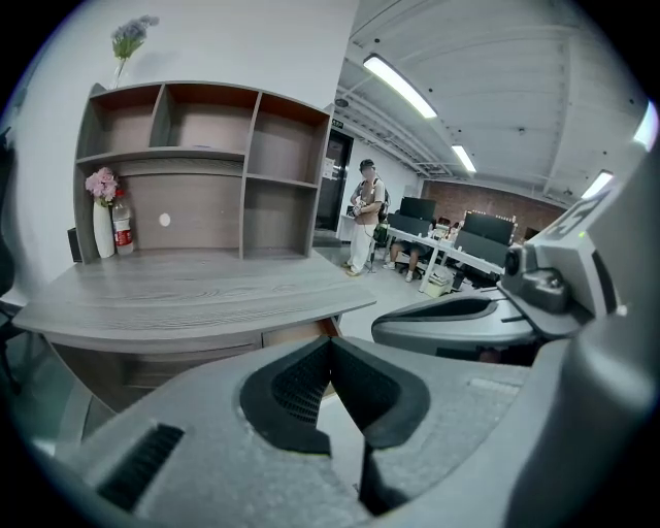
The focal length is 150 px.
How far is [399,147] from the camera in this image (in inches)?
135.73

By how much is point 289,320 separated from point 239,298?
12.4 centimetres

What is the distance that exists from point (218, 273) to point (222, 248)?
0.228 meters

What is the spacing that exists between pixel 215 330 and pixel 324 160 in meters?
0.599

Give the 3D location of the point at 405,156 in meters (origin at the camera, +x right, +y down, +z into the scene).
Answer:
(2.184, -3.097, 3.778)

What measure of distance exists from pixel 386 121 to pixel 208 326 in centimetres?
391.9

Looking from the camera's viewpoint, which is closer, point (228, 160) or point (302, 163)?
point (228, 160)

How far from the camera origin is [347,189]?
12.109ft

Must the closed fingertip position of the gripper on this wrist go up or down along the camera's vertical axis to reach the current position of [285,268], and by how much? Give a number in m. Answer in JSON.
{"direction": "up", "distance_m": 0.032}

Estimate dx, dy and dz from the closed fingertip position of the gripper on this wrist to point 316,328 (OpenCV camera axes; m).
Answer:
(-0.051, 0.138, 0.316)

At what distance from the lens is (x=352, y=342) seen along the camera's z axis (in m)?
0.095

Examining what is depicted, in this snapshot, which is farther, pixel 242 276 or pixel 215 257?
pixel 215 257

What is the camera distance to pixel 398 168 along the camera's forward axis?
4.180m

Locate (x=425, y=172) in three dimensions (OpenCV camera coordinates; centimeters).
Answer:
(315.6, -299.4, 432.3)

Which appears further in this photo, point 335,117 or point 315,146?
point 335,117

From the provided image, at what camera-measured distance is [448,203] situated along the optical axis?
4.170m

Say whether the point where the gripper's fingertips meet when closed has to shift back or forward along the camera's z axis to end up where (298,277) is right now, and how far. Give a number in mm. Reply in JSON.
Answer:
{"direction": "forward", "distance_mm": 335}

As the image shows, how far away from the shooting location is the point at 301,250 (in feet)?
2.165

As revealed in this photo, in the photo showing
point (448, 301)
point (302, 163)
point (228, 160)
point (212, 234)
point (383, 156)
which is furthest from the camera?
point (383, 156)

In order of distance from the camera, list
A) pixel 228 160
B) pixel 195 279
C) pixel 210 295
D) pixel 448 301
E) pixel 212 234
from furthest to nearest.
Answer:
pixel 212 234 > pixel 228 160 > pixel 195 279 > pixel 210 295 > pixel 448 301

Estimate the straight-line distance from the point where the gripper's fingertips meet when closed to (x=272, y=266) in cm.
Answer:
42.0

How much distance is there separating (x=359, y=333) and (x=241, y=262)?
1086 mm

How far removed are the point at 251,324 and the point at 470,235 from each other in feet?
7.576

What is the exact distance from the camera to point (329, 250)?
3238mm

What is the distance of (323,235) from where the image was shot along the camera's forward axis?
3435mm

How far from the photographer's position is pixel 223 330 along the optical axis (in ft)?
0.719

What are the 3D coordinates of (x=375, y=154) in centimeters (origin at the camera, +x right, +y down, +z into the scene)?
(123.0, -296.2, 368.2)
